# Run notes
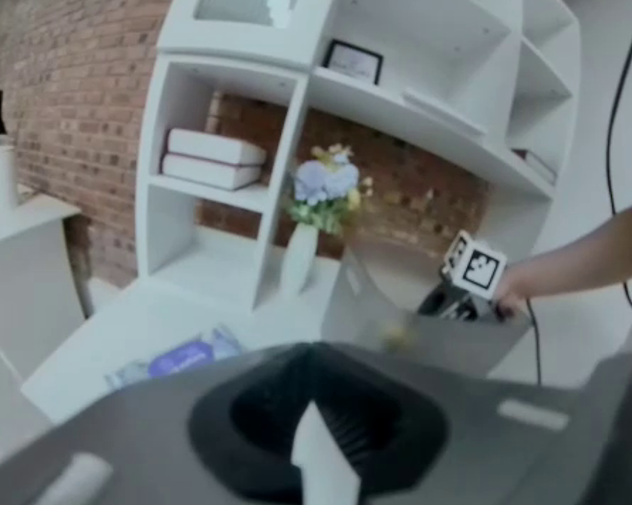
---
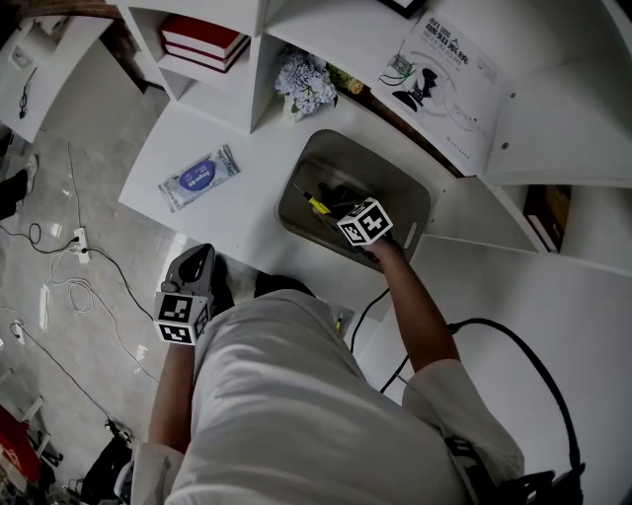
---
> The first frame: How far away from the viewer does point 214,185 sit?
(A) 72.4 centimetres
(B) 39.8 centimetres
(B)
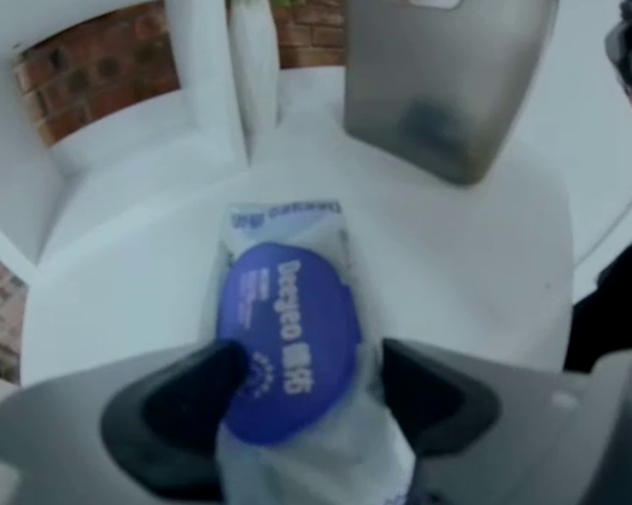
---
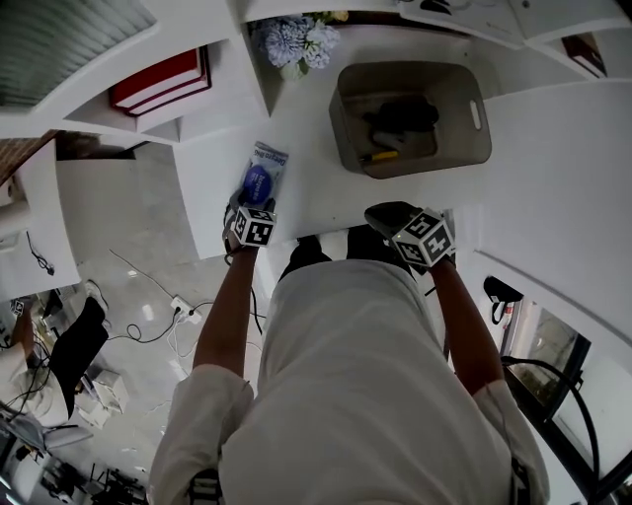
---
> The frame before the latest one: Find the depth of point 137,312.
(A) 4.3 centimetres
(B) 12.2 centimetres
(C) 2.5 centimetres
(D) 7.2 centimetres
(B)
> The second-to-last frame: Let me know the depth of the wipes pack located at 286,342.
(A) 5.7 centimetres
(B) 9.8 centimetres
(B)
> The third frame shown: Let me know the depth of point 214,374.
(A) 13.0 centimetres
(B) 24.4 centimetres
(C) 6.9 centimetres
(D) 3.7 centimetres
(C)
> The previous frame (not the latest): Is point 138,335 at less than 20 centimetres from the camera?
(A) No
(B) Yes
(B)
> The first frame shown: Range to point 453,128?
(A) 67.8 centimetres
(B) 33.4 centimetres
(B)
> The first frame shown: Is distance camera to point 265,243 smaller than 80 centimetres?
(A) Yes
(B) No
(A)
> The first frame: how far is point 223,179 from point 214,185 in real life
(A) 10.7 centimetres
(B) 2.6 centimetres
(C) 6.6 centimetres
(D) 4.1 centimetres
(B)
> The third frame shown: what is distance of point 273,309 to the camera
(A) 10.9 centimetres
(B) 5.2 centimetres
(A)
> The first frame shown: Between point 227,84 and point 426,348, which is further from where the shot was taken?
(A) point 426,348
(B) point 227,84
(B)
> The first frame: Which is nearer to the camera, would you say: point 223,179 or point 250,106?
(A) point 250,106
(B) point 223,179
(B)
